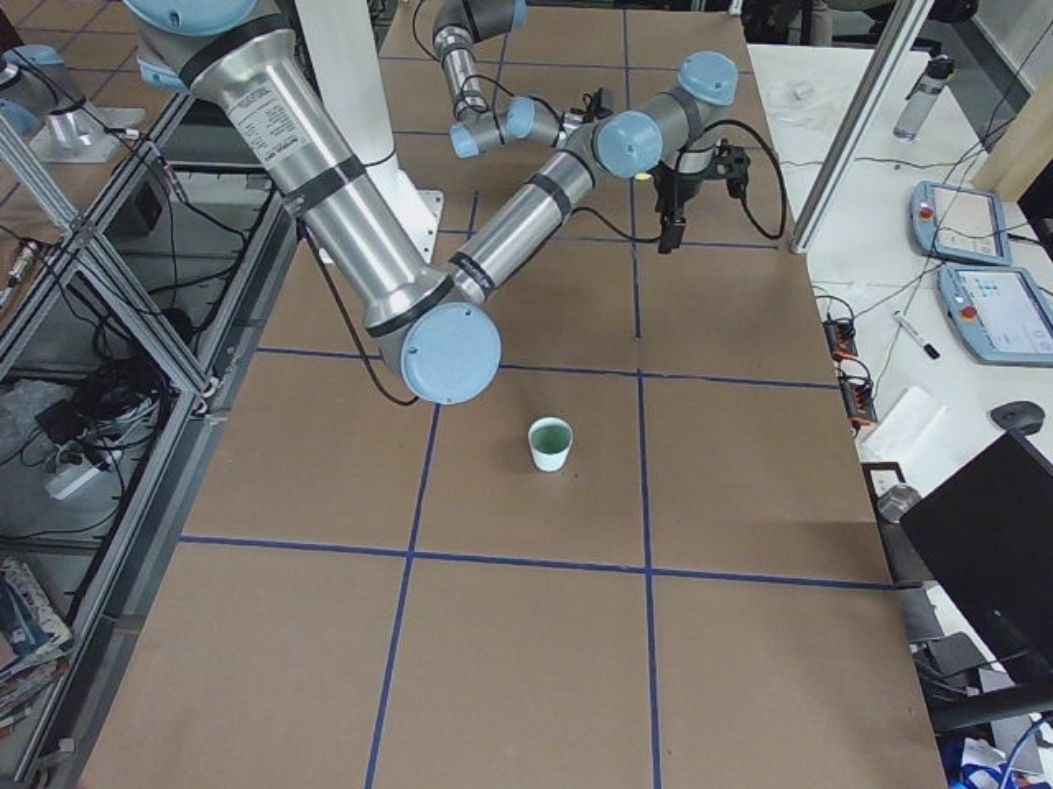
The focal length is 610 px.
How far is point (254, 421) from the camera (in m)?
1.171
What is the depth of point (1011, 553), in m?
0.793
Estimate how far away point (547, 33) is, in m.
2.064
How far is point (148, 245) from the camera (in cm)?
248.1
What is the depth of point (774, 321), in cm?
132.0
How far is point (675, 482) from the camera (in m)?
1.101
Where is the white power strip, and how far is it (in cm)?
(58, 485), 186.6 cm
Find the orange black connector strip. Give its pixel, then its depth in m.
(841, 336), 1.377 m
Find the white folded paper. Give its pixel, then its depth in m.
(909, 431), 1.264 m
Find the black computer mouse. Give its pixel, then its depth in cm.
(1017, 415), 127.6 cm
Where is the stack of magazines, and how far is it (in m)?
(35, 643), 1.514 m
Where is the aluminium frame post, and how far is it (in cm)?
(905, 27), 101.5 cm
